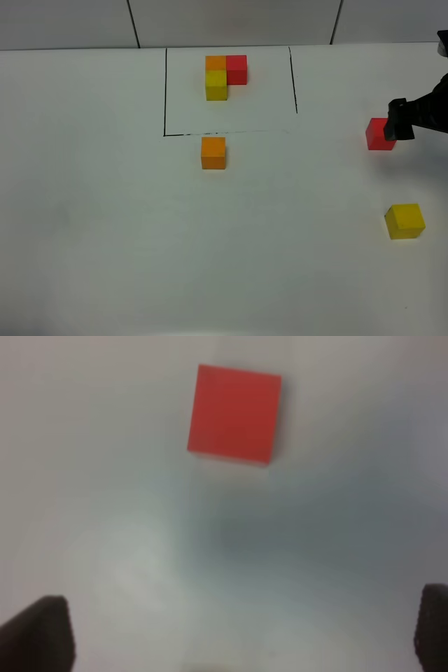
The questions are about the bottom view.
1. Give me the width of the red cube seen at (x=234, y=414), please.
3.8 cm
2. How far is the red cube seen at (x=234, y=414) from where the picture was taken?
19.3 cm.
